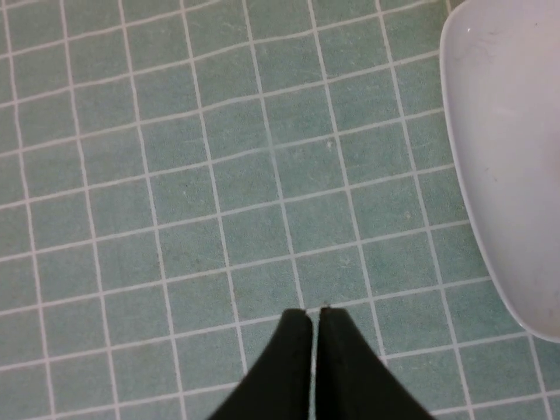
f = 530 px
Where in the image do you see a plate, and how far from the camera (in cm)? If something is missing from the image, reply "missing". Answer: [487, 145], 34.7 cm
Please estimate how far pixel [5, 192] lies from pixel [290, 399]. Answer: approx. 38.7 cm
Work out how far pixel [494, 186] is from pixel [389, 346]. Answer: approx. 12.7 cm
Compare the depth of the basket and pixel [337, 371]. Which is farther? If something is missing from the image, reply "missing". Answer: missing
